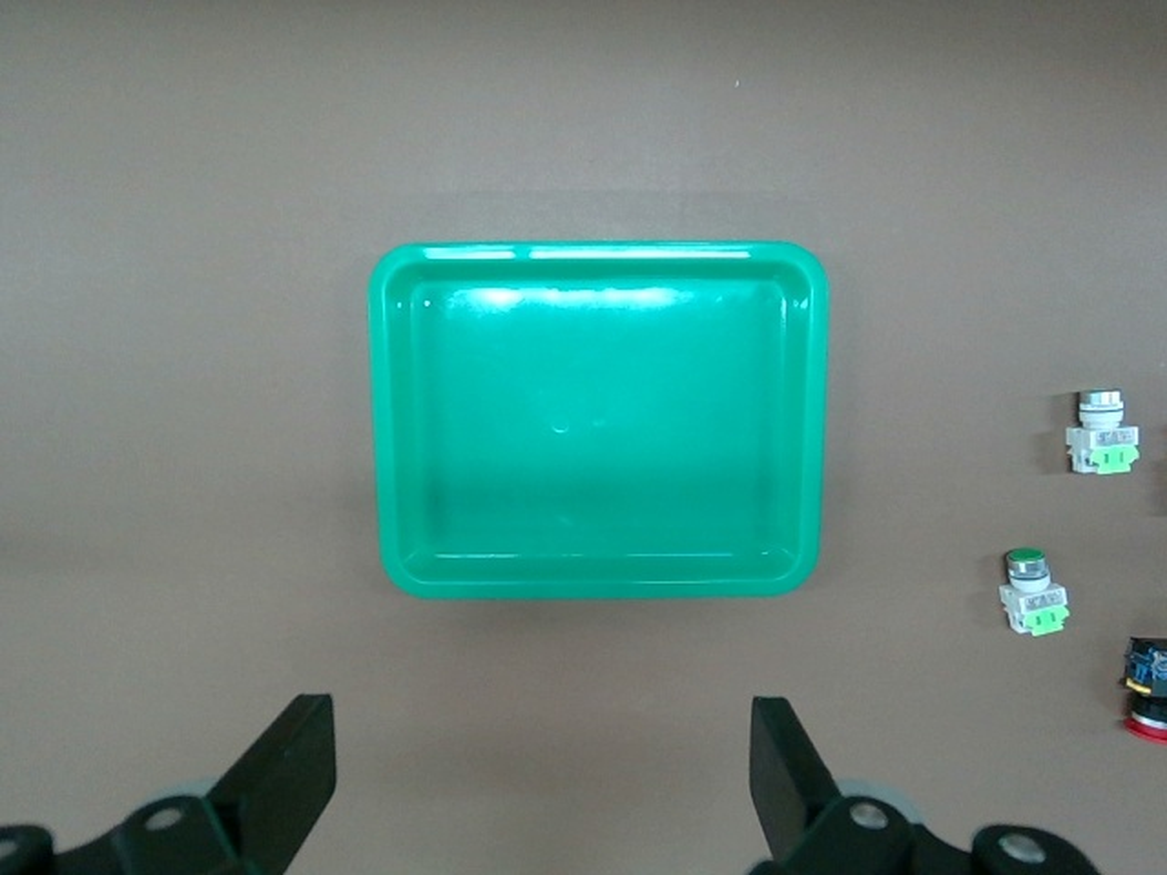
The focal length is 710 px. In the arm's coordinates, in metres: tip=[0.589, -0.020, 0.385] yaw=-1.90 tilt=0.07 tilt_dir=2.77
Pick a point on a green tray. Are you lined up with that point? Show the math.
Green tray: pixel (597, 411)
Where the gripper would land: (577, 444)
Offset right in the image ≈ 0.016 m
Offset up in the image ≈ 0.025 m
Image right, in the arm's axes = (cos(yaw), sin(yaw)) = (cos(-1.90), sin(-1.90)) = (-0.323, -0.946)
Image up, in the arm's axes = (-sin(yaw), cos(yaw)) = (0.946, -0.323)
Move = offset right * image right + offset up * image up = 0.016 * (-0.323, -0.946) + 0.025 * (0.946, -0.323) = (0.018, -0.023) m
Goal = tip + move = (0.589, -0.020) + (0.018, -0.023) = (0.607, -0.043) m
Length of the move = sqrt(0.018^2 + (-0.023)^2) = 0.029 m
Lined up (within 0.02 m)? 0.029 >= 0.02, so no
